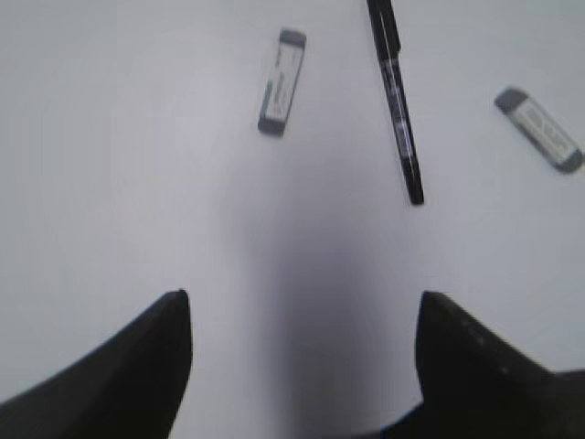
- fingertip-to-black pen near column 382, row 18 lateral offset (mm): right: 48
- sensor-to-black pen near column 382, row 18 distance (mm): 261
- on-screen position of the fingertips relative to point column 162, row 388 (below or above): above
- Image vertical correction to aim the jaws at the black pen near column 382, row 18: up
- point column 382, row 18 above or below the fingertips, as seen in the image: above
